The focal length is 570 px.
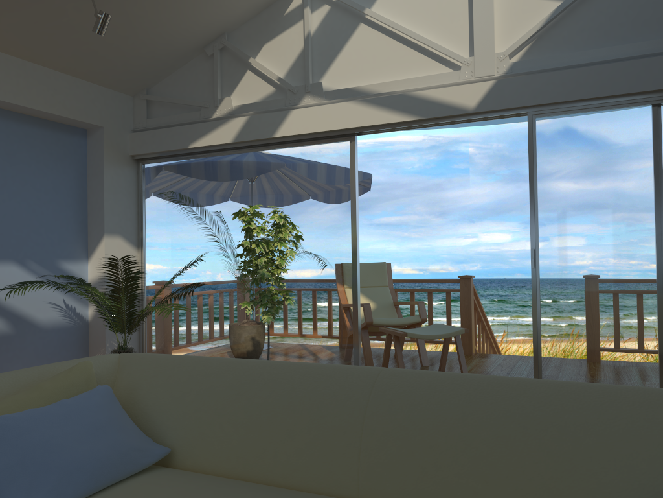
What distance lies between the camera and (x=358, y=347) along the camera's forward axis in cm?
438

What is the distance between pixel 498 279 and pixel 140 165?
22.9 feet

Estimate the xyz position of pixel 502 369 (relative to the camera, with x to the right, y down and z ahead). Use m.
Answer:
(1.54, 1.08, 5.18)

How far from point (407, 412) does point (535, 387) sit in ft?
1.19

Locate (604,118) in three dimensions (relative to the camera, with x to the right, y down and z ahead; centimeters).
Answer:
(173, -83, 365)

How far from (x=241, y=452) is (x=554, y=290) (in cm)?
265

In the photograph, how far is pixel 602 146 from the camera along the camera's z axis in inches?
144

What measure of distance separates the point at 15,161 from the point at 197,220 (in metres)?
1.48

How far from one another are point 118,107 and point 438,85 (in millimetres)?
2885

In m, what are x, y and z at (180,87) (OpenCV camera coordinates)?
(-1.36, -1.44, 5.15)

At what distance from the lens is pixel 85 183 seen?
5052 mm

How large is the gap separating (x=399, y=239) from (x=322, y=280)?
6302 mm

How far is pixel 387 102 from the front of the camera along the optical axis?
420 centimetres

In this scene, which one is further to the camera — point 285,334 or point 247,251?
point 285,334

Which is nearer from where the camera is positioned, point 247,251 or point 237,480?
point 237,480

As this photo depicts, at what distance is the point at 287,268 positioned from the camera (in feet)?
15.4

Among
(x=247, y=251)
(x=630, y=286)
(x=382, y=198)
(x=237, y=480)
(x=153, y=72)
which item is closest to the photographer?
(x=237, y=480)

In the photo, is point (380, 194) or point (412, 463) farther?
point (380, 194)

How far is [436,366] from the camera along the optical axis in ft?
17.7

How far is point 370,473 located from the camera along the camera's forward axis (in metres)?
1.62

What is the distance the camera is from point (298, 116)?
178 inches

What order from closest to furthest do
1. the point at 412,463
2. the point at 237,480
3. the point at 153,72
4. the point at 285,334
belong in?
1. the point at 412,463
2. the point at 237,480
3. the point at 285,334
4. the point at 153,72

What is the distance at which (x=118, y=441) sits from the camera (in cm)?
176
